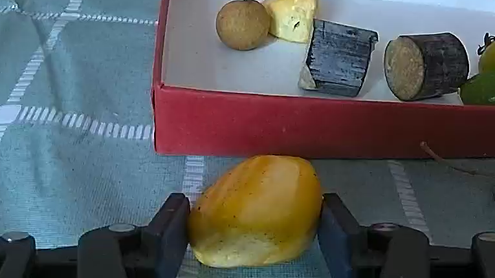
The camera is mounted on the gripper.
Please say whether the small brown round fruit at (242, 22) is narrow enough for gripper fingers that open to 1 centimetre. No
In the image, to move the red box at (220, 101) to the small brown round fruit at (242, 22), is the direction down or up? Up
